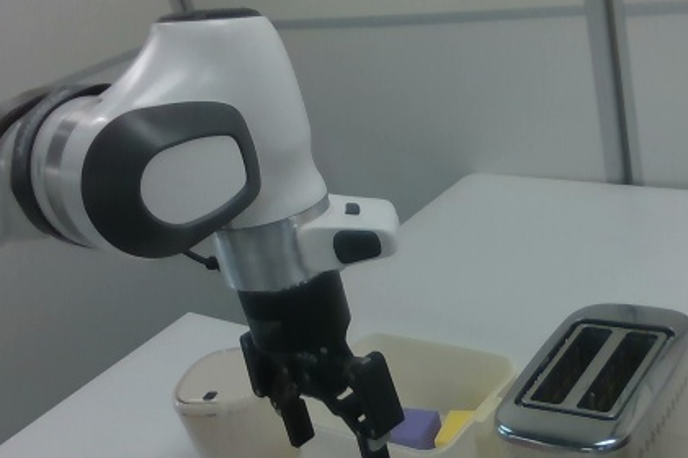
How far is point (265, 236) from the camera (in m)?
0.661
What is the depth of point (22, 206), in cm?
63.8
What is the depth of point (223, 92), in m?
0.610
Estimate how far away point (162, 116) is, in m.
0.582
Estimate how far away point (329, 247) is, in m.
0.677
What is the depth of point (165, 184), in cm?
57.9
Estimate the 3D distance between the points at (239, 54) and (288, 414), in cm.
30.4
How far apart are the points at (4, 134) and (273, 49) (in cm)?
18.2
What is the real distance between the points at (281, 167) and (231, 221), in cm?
5.0
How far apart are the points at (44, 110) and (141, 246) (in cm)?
11.9
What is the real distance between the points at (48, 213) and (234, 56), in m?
0.151
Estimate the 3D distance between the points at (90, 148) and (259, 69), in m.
0.119
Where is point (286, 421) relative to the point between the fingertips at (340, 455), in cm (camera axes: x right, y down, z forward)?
-4.5, -2.7, 1.0
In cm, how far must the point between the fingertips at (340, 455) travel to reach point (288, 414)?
5.5
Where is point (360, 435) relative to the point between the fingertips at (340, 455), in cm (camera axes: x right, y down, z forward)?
2.0, -2.0, -6.0
